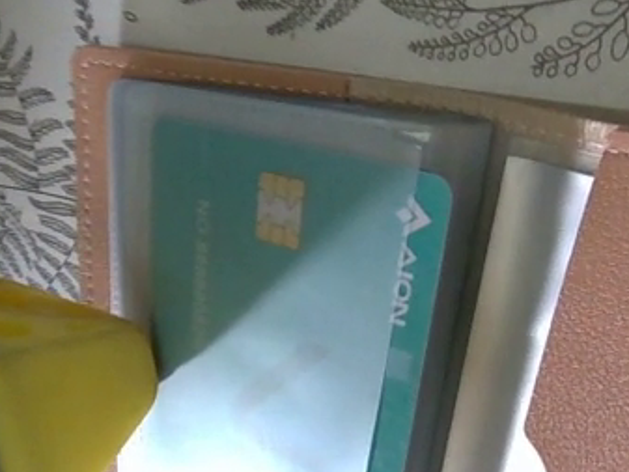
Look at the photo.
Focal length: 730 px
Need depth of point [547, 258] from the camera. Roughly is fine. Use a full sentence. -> The range from the camera to point [547, 258] is 10 cm.
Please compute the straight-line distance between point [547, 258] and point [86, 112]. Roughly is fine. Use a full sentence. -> The straight-line distance between point [547, 258] and point [86, 112] is 10 cm.
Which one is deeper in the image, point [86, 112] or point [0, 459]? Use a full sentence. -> For point [0, 459] versus point [86, 112], the deeper object is point [86, 112].
